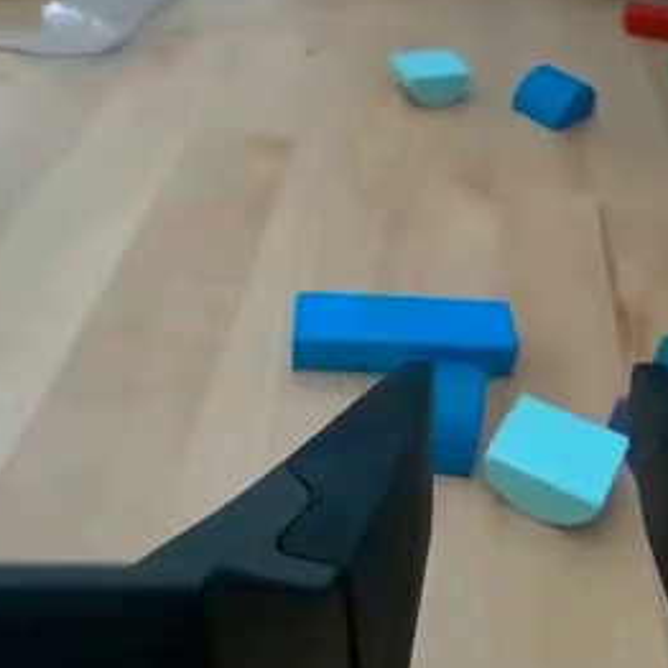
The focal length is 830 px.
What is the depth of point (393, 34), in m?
0.494
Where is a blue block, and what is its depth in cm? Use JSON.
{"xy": [360, 332], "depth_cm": 27.2}
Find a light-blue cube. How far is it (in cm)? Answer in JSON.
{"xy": [429, 70], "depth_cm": 42.7}
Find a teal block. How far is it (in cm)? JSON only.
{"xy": [554, 460], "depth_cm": 23.7}
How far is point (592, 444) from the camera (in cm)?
24.3
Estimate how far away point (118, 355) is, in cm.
26.8
